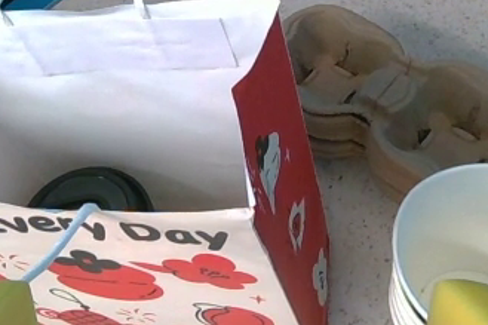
<question>Farther from the gripper's fingertips: the brown cup carriers or the takeout coffee?</question>
<answer>the brown cup carriers</answer>
<question>To get the paper bag located at (x=116, y=104) to the takeout coffee, which way does it have to go in the frame: down or up?</question>
<answer>down</answer>
<question>Should the paper bag located at (x=116, y=104) go left or right if it is to be horizontally centred in this photo?</question>
<answer>right</answer>
